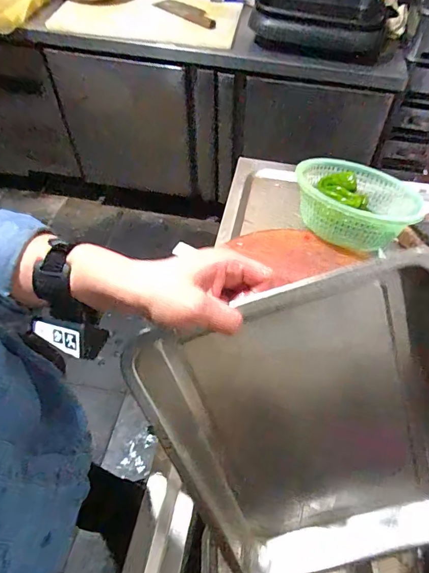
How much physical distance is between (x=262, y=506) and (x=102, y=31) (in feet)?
5.13

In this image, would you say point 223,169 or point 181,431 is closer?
point 181,431

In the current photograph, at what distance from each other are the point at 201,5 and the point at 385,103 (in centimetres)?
72.8

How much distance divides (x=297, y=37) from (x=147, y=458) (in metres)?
1.40

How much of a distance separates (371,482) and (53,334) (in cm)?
42.7

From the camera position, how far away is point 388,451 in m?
0.49

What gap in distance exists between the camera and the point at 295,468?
52.4cm

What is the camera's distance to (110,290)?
0.32 metres

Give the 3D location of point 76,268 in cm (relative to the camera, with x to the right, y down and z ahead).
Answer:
(-11.3, -1.4, 33.8)

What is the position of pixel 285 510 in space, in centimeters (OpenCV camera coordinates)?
(9.6, 29.8, 51.1)

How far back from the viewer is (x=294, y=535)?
50.4 centimetres

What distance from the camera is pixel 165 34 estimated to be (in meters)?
1.40

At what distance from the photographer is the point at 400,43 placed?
1.27 m

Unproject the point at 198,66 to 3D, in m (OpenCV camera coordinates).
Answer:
(-0.044, -0.690, 1.259)

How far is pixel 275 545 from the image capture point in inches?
19.75

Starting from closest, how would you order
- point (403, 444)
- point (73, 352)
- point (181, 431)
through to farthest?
point (73, 352), point (181, 431), point (403, 444)

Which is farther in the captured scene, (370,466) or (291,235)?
(291,235)

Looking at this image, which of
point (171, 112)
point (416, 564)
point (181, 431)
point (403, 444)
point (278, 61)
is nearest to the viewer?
point (181, 431)

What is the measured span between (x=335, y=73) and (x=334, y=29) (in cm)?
12.0

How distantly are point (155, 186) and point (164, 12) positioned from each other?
62.6 cm

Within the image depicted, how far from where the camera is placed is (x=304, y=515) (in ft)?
1.66

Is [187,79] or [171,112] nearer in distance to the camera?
[187,79]

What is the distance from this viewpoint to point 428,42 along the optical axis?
1229 mm
